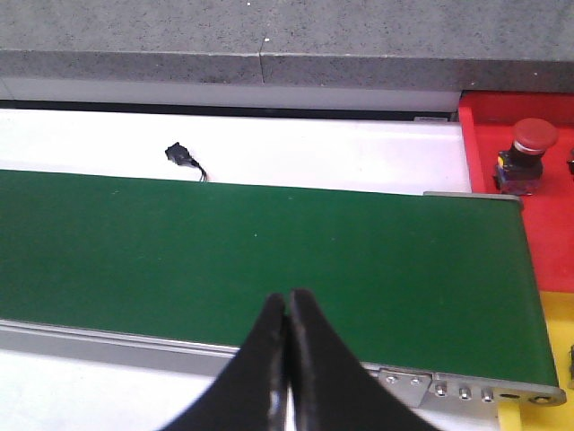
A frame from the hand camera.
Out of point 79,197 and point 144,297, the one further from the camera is point 79,197.
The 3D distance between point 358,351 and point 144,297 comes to 0.162 meters.
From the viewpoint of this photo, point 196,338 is 0.310 meters away.
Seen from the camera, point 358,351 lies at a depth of 0.293 meters.
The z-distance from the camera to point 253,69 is 0.494 meters.
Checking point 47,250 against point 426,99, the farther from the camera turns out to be point 426,99.
